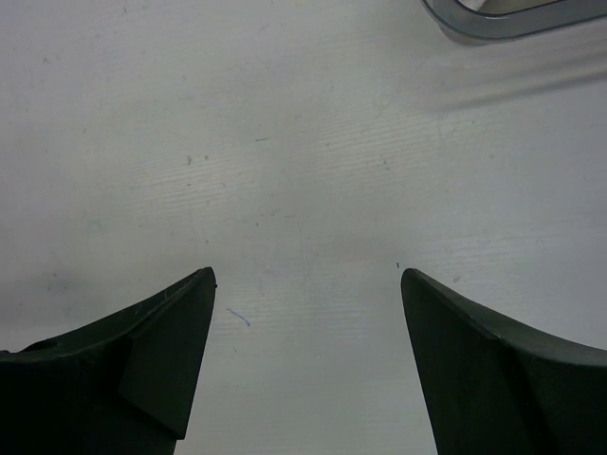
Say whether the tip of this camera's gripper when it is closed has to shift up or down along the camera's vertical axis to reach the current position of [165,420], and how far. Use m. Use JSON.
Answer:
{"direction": "down", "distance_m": 0.033}

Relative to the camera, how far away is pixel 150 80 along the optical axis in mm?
304

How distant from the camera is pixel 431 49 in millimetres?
262

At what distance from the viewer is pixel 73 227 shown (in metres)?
0.33

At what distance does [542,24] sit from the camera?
17.0 cm

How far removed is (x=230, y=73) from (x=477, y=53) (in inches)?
7.15

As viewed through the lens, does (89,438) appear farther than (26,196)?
No

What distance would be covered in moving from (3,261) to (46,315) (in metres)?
0.07

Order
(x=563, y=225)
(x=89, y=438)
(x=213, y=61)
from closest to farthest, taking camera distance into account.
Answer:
(x=89, y=438)
(x=563, y=225)
(x=213, y=61)

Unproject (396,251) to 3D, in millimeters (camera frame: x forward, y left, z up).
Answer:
(280, -64, -14)

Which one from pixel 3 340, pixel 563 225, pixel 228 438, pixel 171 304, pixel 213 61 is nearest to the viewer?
pixel 171 304

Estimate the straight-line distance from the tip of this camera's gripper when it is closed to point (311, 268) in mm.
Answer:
145

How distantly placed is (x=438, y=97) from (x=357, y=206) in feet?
0.32

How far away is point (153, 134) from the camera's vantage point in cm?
30.8

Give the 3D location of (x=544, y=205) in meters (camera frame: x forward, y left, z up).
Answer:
(0.258, -0.163, 0.020)

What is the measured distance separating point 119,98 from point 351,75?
0.636ft

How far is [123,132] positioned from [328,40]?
7.28 inches

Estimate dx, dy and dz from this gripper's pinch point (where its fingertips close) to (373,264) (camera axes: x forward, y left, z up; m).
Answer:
(0.135, -0.049, -0.006)

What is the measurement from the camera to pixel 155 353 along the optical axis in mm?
93

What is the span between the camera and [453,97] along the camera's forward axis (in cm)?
26.2

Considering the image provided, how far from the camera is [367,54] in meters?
0.27

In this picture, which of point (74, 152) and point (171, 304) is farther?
point (74, 152)

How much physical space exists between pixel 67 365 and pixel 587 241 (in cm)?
30.3

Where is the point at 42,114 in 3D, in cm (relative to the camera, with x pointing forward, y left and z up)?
(32.6, 23.8, 10.6)

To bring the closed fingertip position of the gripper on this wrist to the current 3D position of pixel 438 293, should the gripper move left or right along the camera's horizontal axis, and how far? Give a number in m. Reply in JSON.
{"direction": "right", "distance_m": 0.040}

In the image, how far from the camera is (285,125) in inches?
11.28

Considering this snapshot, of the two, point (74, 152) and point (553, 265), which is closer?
point (553, 265)
